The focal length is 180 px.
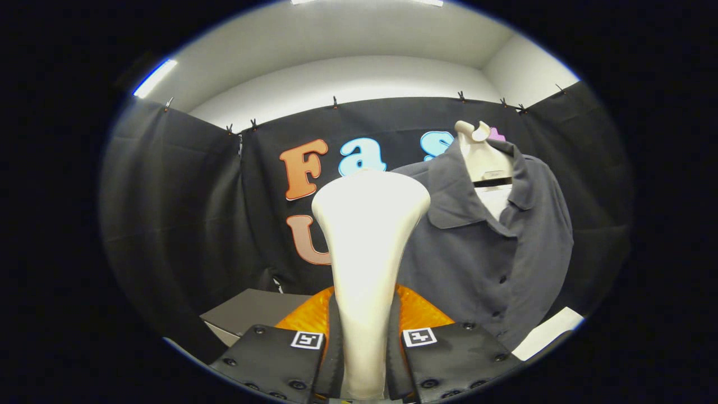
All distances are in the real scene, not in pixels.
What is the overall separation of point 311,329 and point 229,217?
1013 millimetres

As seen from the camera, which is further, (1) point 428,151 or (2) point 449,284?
(1) point 428,151

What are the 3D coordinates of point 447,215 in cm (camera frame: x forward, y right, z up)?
(23.9, 12.0, -1.9)

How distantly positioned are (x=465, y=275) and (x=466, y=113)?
1.076 meters

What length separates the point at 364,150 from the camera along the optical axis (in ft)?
2.945

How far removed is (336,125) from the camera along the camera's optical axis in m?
0.908

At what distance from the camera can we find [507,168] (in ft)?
0.806

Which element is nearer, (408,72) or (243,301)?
(243,301)

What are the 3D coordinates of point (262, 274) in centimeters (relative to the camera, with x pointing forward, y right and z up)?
(92.0, -64.1, -51.0)

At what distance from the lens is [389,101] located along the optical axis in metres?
0.872

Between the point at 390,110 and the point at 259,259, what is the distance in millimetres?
1277

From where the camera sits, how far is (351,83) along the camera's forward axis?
36.58 inches

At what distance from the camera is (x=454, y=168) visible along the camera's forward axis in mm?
251

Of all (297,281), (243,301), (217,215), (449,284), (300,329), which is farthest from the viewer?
(297,281)

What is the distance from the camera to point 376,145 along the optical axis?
891mm

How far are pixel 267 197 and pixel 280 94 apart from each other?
84.3 cm

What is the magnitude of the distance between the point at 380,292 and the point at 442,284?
0.192m

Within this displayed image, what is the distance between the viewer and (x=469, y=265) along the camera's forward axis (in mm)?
222

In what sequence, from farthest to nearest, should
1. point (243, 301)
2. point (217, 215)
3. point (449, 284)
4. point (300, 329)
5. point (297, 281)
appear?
point (297, 281)
point (217, 215)
point (243, 301)
point (449, 284)
point (300, 329)

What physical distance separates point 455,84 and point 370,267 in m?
1.455

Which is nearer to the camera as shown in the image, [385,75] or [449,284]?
[449,284]

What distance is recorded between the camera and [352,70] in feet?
3.101

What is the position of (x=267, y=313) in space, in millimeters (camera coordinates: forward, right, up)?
(402, -305, -399)
